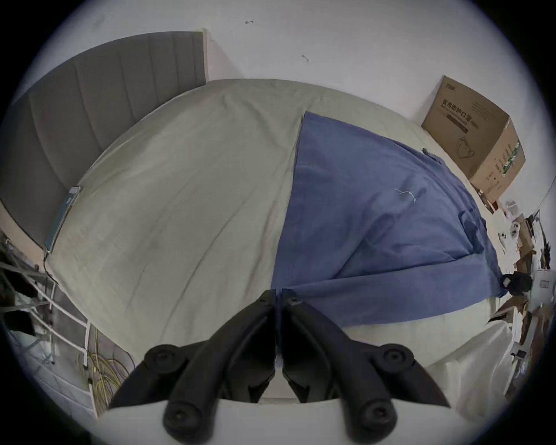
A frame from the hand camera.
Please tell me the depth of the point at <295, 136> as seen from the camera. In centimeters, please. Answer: 28.8 centimeters or so.
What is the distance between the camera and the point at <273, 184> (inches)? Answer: Its depth is about 8.2 inches.
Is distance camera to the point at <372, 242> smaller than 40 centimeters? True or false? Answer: true
